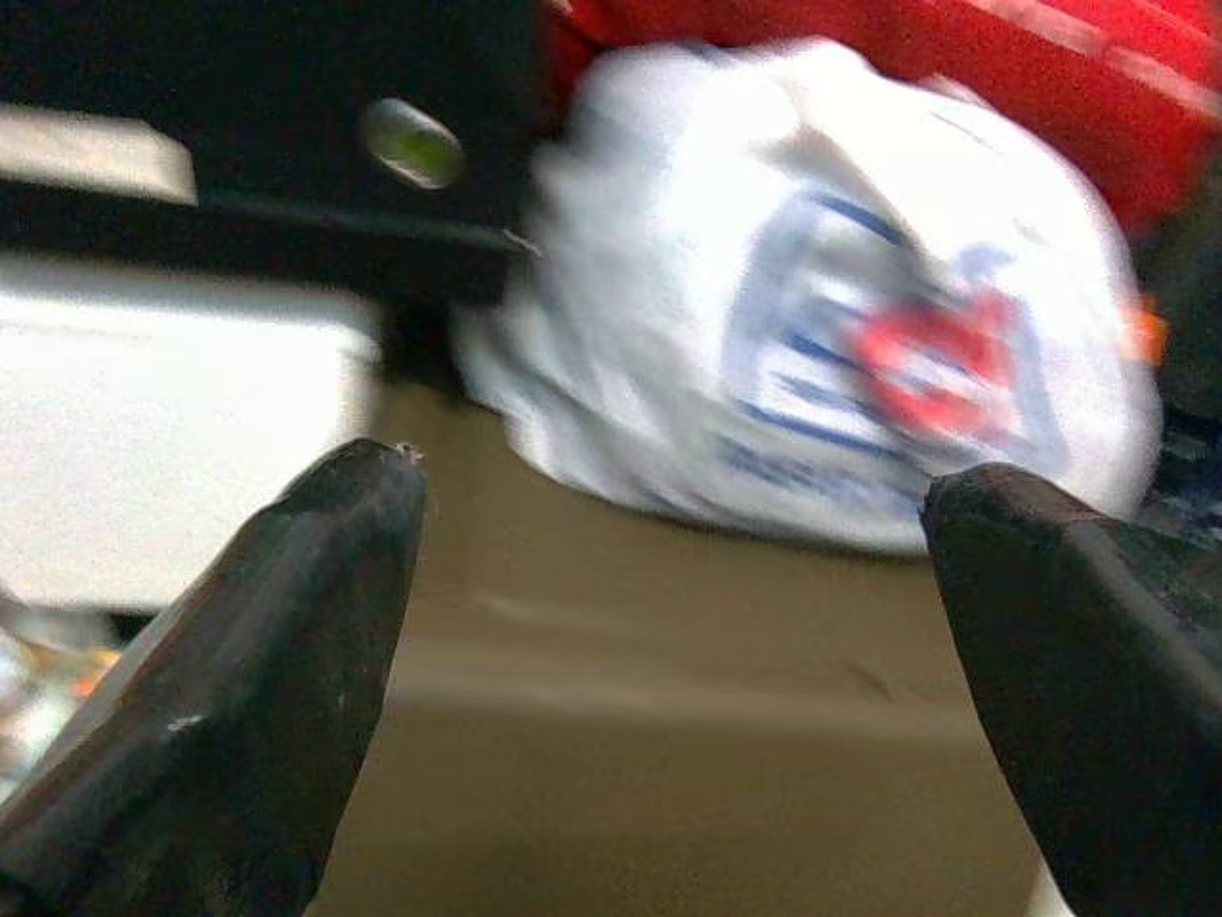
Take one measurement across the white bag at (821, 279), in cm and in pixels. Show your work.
Physical span ≈ 20.4 cm
Edge pixels: (785, 534), (853, 54)
Span in the image = √((853 - 785)² + (534 - 54)²) = 485 px
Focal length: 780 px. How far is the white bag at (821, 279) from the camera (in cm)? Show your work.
Depth = focal length · physical span / span in the image = 780 · 20.4 / 485 = 32.8 cm
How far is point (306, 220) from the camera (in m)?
0.31
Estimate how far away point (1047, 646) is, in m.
0.07
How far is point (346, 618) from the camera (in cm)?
7.0
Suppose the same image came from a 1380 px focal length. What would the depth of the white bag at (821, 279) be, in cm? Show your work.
Depth = focal length · physical span / span in the image = 1380 · 20.4 / 485 = 58.0 cm
